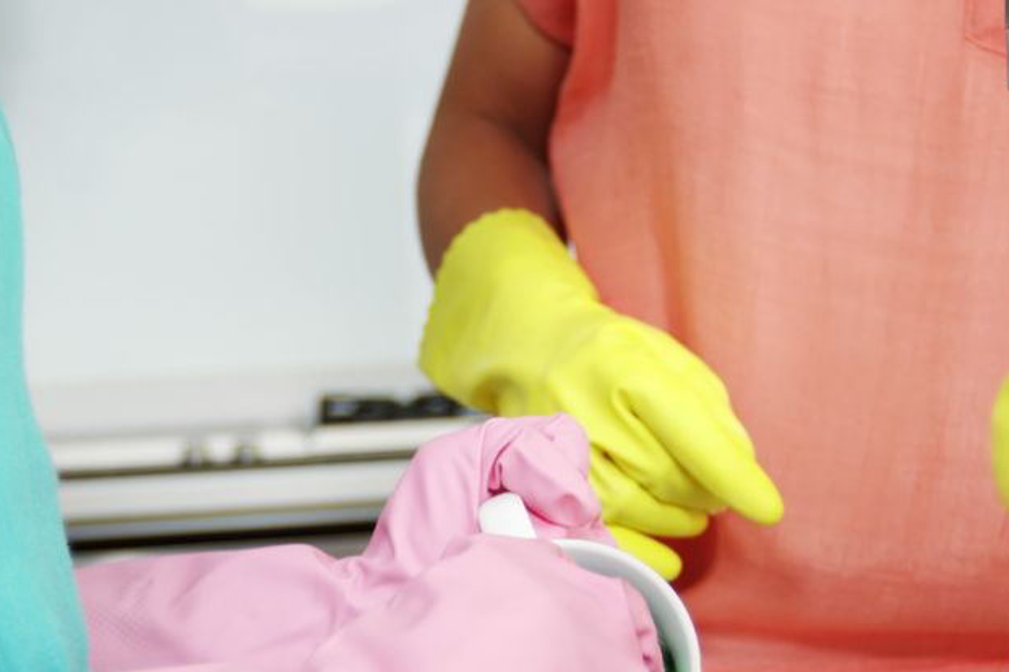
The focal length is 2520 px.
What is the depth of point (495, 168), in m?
1.47
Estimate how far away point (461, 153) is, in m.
1.49
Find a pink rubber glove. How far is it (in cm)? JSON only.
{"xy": [331, 590], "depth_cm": 106.6}
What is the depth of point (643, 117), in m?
1.30
